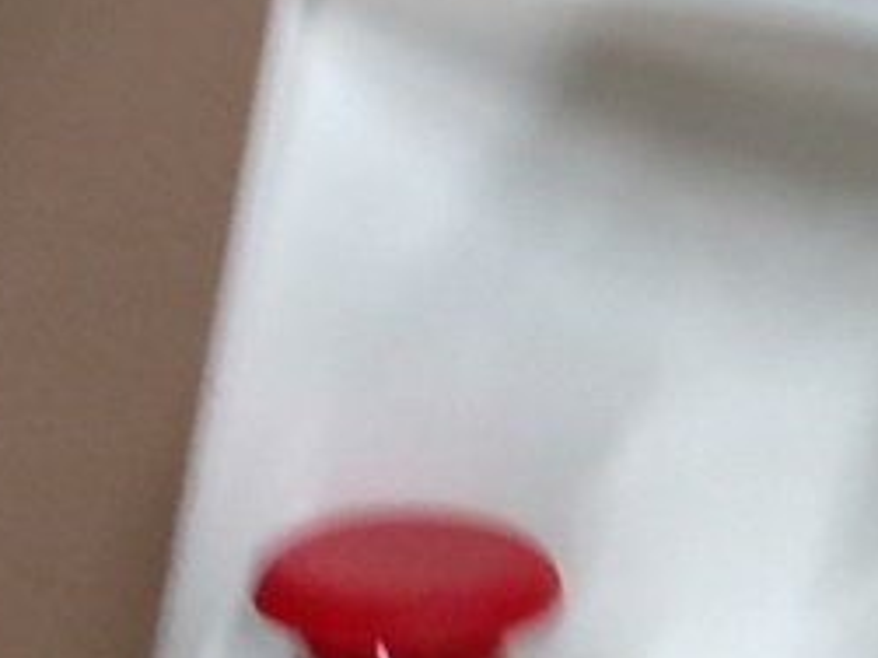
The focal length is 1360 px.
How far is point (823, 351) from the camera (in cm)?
21.7
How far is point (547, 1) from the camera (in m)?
0.165
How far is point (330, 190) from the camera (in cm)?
17.8
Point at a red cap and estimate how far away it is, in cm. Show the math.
Pixel: (393, 596)
Opposite edges: (257, 595), (557, 595)
Apparent size = 557 − 257 = 300 px
Physical size ≈ 3.9 cm
Distance from the camera = focal length × physical size / apparent size = 1360 × 3.9 / 300 = 17.7 cm
